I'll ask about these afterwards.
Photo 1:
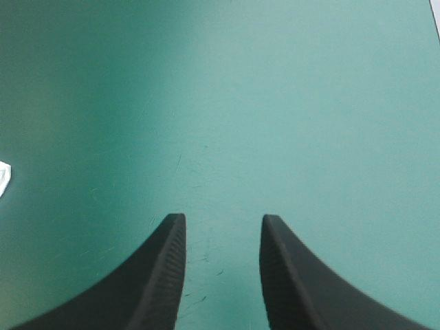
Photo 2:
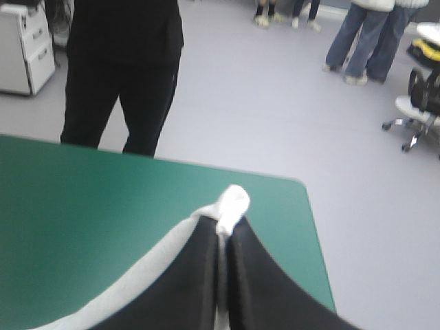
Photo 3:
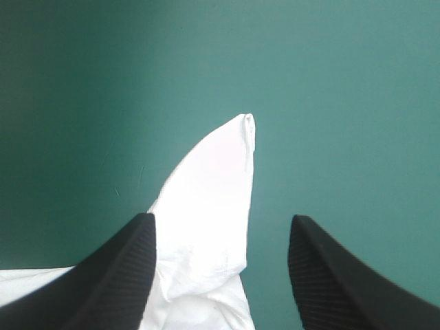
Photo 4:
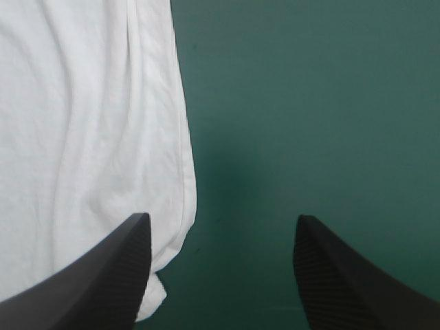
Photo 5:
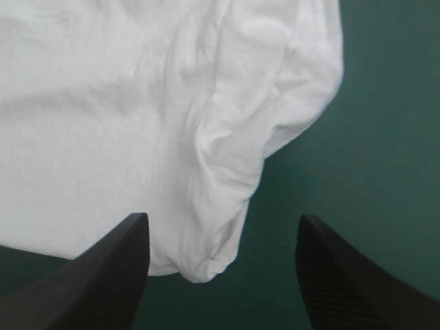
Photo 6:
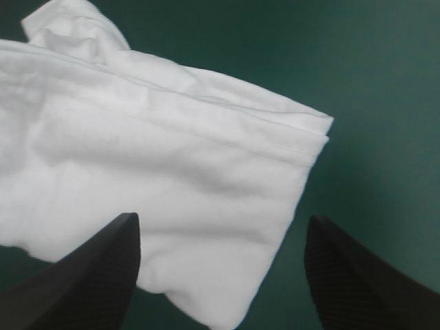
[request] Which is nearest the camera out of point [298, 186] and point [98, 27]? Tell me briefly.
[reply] Point [298, 186], it seems.
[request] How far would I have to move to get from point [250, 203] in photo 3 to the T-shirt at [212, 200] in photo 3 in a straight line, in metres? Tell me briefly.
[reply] About 0.040 metres.
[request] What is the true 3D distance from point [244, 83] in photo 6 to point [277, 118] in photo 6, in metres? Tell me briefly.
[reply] 0.035 metres
